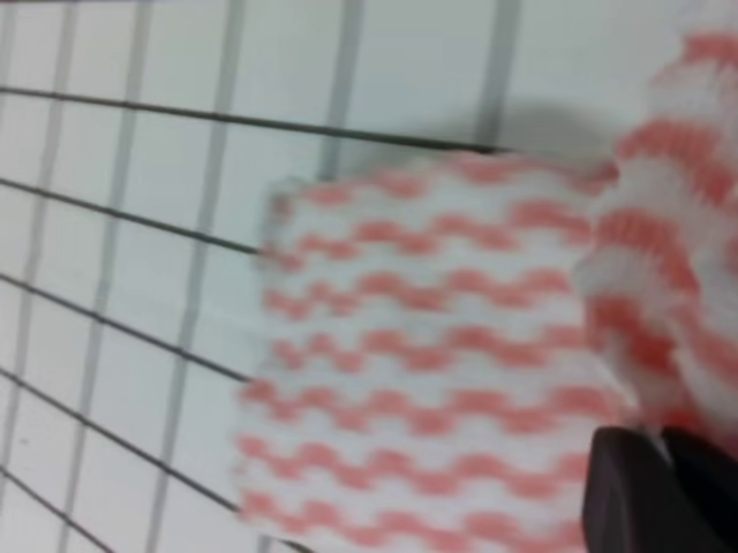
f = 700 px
Q: If I'm looking through this camera, how far away is the spot at [328, 142]? In mm, please.
A: About 199 mm
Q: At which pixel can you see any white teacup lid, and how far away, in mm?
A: This photo doesn't show any white teacup lid.
Q: How far does the towel at pixel [438, 369] lie from the point of view of this shot? In mm, please.
A: About 164 mm
Q: For this image, determine the depth of the spot at [585, 394]. In mm, please.
A: About 139 mm
